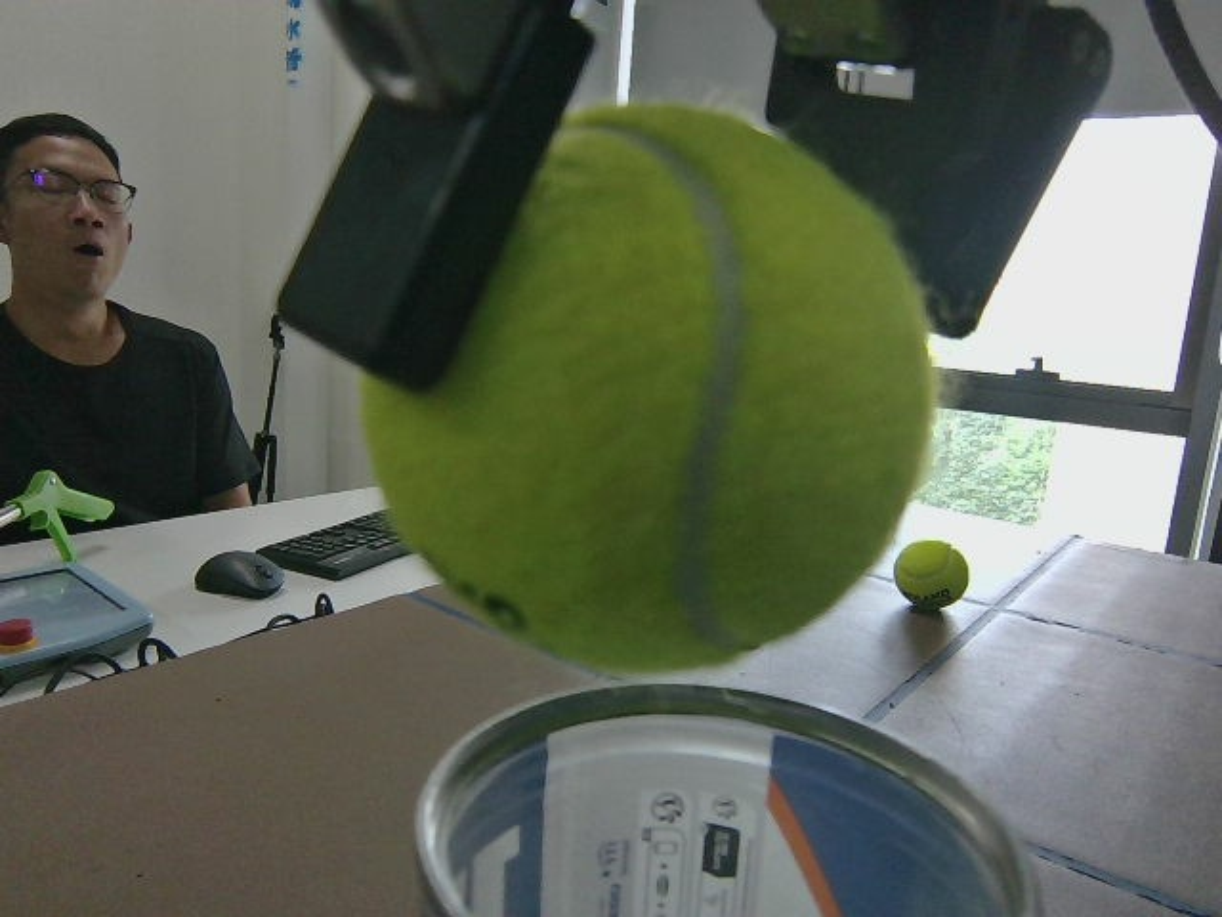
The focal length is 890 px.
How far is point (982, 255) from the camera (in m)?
0.132
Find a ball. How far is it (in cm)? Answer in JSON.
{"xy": [659, 457], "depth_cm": 12.5}
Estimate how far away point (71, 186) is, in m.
1.201
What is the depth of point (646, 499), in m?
0.128
